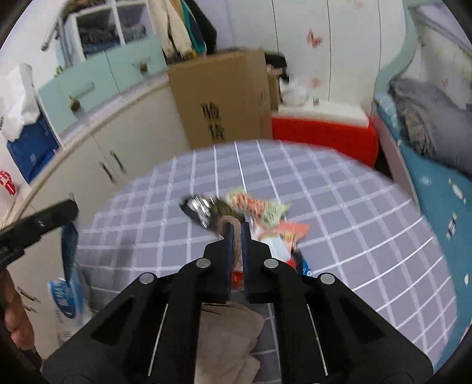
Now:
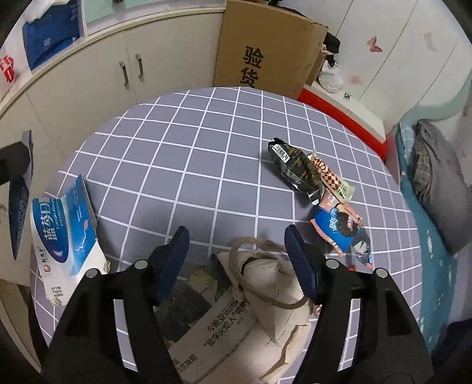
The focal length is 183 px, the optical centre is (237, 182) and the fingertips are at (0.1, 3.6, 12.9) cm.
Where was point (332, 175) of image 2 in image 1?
[255, 206]
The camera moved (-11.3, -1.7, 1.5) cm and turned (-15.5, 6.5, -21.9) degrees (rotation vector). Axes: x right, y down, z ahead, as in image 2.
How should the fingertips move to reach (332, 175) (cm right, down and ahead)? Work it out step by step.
Match in image 1: (255, 206)
Lens distortion: too large to triangulate
Depth ~ 19.3 cm
Right of the camera ~ 11.2 cm
Down from the camera ~ -0.8 cm
From the fingertips = (right, down, depth) - fingertips = (11.2, -0.8, 19.3) - (0.1, 3.6, 12.9) = (11.1, -4.4, 6.4) cm
Would the fingertips close on that exact spot? no
